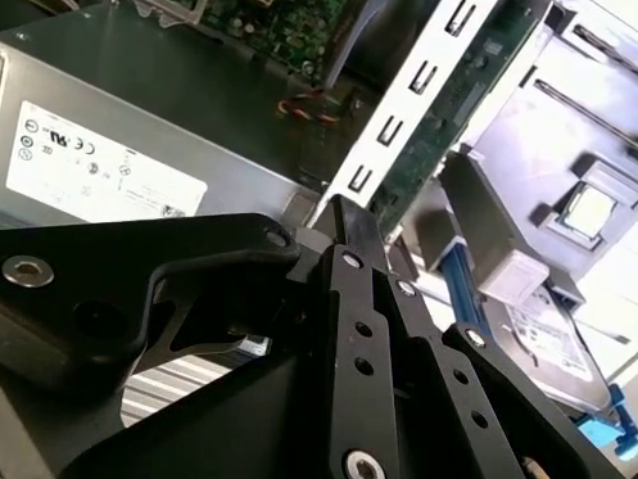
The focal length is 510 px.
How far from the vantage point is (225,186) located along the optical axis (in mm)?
217

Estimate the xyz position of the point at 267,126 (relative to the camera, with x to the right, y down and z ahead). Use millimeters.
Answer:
(-25, -56, 251)

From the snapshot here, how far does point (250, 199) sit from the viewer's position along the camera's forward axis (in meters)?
0.220

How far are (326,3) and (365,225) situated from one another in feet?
0.700

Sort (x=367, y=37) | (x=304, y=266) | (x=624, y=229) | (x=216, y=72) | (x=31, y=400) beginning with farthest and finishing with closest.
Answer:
(x=624, y=229)
(x=216, y=72)
(x=367, y=37)
(x=304, y=266)
(x=31, y=400)

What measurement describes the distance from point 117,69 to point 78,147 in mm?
38

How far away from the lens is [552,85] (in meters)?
0.331

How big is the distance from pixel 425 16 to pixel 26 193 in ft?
0.591

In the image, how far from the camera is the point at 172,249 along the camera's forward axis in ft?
0.302

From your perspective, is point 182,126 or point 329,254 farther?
point 182,126

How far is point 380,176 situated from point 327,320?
0.115m

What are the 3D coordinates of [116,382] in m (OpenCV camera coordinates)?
(-0.028, 0.020, 0.069)

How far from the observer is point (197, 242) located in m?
0.098

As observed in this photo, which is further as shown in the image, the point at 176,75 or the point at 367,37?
the point at 176,75

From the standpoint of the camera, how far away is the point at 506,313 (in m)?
0.328

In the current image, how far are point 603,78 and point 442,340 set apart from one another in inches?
11.87

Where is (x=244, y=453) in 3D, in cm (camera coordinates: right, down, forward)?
(-1.0, 2.8, 6.5)

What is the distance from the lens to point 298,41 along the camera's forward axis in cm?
31.9

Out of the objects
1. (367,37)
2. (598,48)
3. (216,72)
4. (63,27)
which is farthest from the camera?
(598,48)

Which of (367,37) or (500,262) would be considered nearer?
(367,37)

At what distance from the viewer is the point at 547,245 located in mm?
401

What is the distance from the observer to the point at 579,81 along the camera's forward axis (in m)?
0.334

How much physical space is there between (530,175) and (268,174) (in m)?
0.238
